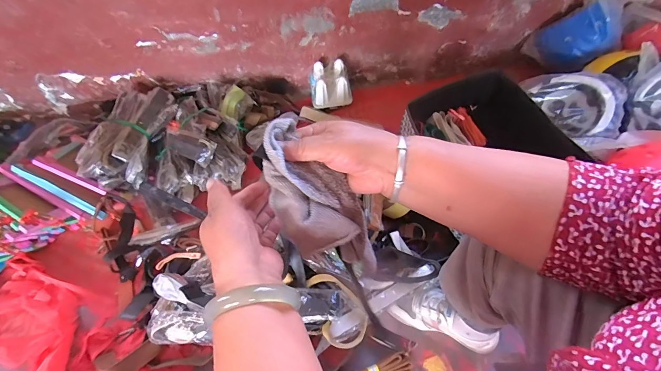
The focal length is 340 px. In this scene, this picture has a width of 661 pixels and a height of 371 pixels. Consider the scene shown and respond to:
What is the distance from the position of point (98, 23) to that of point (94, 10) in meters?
0.033

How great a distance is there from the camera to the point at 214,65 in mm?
1016

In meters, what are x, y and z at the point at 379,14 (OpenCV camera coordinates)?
(0.138, -0.480, 0.944)

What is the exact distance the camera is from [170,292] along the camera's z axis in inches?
26.92

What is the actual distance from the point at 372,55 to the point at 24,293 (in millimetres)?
1124

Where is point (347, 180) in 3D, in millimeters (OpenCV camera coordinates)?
(16, -5, 334)

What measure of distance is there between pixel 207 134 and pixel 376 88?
23.22 inches

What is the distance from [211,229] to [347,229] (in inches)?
4.88

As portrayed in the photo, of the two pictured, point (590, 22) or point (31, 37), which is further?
point (590, 22)

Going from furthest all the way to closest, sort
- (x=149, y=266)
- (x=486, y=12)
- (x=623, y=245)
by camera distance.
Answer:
(x=486, y=12), (x=149, y=266), (x=623, y=245)

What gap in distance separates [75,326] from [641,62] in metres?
1.521

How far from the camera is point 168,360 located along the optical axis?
721 millimetres

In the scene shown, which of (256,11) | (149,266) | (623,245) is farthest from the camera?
(256,11)

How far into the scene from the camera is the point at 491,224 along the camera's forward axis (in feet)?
0.984

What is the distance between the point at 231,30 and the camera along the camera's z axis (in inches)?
36.46

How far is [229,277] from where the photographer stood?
26.1 cm

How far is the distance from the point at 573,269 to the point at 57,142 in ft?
3.608

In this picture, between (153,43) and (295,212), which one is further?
(153,43)

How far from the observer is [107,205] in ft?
2.695

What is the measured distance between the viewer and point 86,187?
0.809 meters

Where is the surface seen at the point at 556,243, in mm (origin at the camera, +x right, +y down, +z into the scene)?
(191, 49, 285)

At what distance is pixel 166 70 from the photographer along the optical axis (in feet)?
3.294

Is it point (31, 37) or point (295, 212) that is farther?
point (31, 37)
